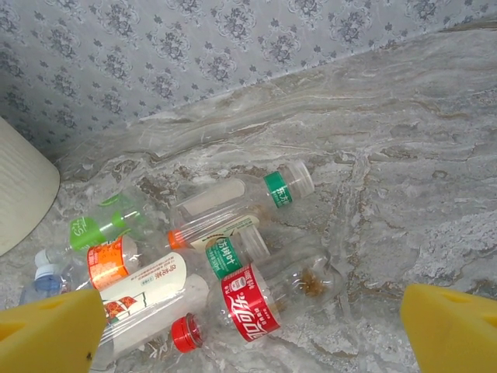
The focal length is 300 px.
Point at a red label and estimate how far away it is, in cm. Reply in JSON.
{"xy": [252, 318], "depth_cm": 24.9}
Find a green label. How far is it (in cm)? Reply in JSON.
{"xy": [276, 186], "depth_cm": 32.8}
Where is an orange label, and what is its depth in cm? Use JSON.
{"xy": [107, 270], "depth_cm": 33.5}
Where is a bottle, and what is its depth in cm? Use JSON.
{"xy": [241, 201], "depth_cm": 33.7}
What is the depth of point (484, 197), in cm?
29.6
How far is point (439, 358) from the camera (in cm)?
7.6
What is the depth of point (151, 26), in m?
0.484
